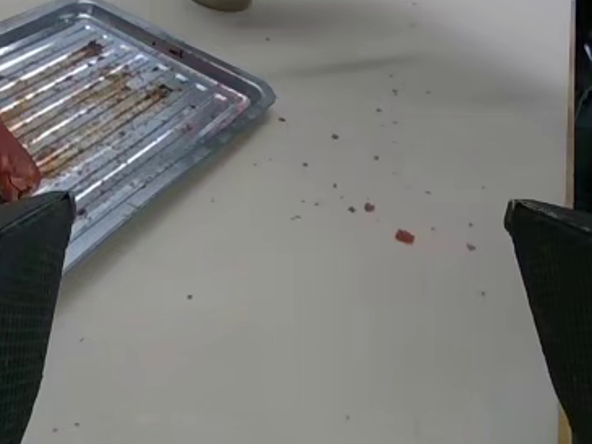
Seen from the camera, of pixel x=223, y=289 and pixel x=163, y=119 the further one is pixel x=163, y=119.
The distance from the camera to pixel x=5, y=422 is 7.4 cm.
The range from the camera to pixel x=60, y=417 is 19.8 cm.
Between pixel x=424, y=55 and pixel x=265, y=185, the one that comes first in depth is pixel x=265, y=185.
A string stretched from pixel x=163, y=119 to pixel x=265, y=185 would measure 6.2 cm.
